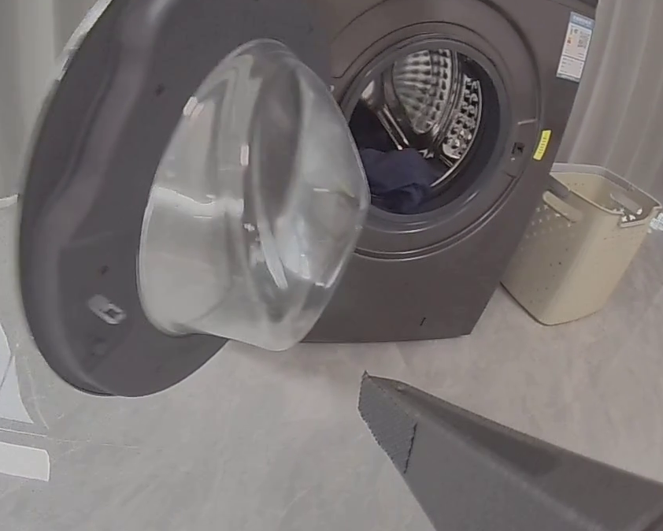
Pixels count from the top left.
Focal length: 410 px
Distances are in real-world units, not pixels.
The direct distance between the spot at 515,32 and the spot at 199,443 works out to 80.5 centimeters.
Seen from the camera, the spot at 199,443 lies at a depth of 63.4 centimeters.
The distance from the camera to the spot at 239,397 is 73.2 centimeters.
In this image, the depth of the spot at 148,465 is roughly 57.4 centimeters.
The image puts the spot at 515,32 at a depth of 58.7 centimeters.
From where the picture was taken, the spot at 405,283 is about 83.0 centimeters away.
